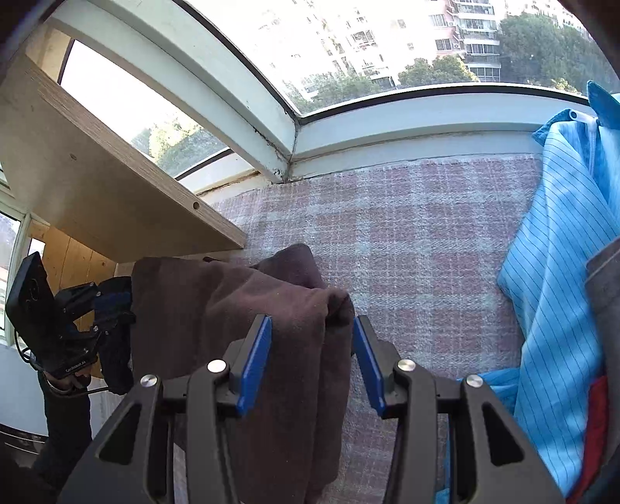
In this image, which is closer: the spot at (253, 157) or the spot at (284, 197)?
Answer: the spot at (253, 157)
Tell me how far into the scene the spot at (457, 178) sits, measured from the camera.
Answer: approximately 0.145 m
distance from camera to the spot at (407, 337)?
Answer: approximately 0.138 m
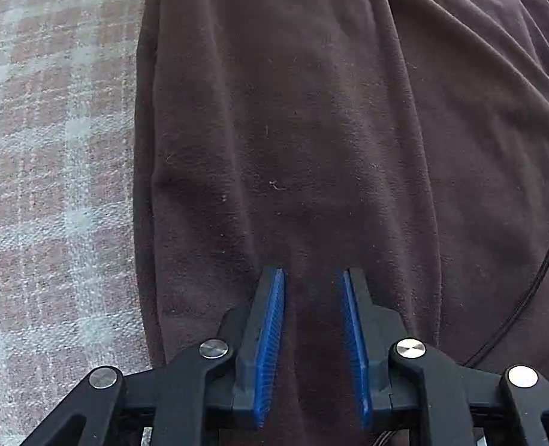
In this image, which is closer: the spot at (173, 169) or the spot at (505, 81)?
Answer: the spot at (173, 169)
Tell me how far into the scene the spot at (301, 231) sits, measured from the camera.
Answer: approximately 0.126 m
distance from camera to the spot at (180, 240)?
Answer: approximately 0.118 m
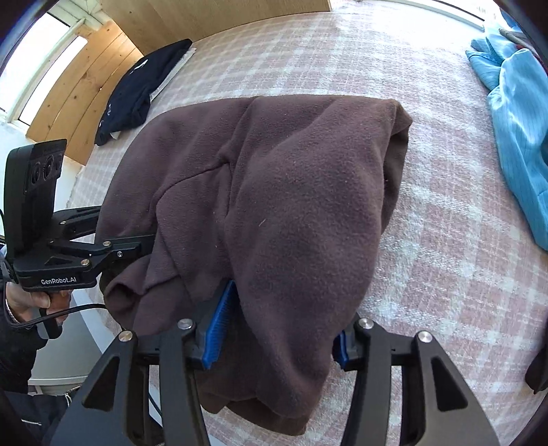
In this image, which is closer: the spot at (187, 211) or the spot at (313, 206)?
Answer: the spot at (313, 206)
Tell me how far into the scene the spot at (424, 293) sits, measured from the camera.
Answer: approximately 0.106 m
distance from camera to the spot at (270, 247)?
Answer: approximately 0.087 m
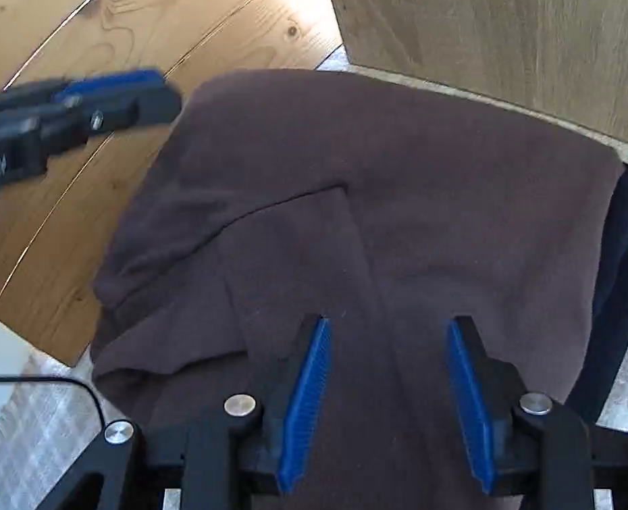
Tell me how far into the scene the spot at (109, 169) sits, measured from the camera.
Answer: approximately 0.297 m
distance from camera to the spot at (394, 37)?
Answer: approximately 0.276 m
